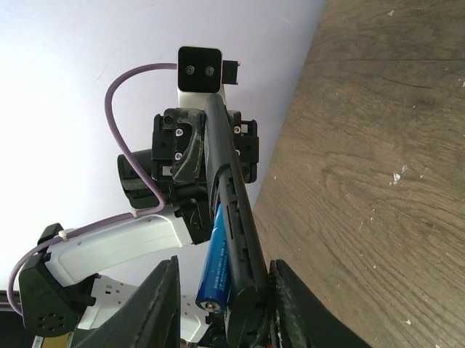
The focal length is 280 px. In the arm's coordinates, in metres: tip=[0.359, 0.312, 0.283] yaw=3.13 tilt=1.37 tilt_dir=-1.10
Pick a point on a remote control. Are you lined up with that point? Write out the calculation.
Remote control: pixel (229, 196)
Where the gripper would land if lowered vertically: (235, 276)
Error right in the image ≈ 0.007 m (measured parallel to the ground, though from here the point appears left of the landing spot)
Error up in the image ≈ 0.027 m
Image right, in the arm's axes = (cos(yaw), sin(yaw)) = (cos(3.13), sin(3.13)) = (-1.000, 0.012)
Image up, in the arm's axes = (-sin(yaw), cos(yaw)) = (-0.012, -1.000)
Move = error right × image right + error up × image up = 0.007 × (-1.000, 0.012) + 0.027 × (-0.012, -1.000) = (-0.007, -0.027) m
Goal = tip + move = (0.359, 0.312) + (-0.007, -0.027) = (0.352, 0.285) m
Length of the move = √((-0.007)² + (-0.027)²) = 0.028 m
Lined up (within 0.02 m)? 0.028 ≥ 0.02, so no
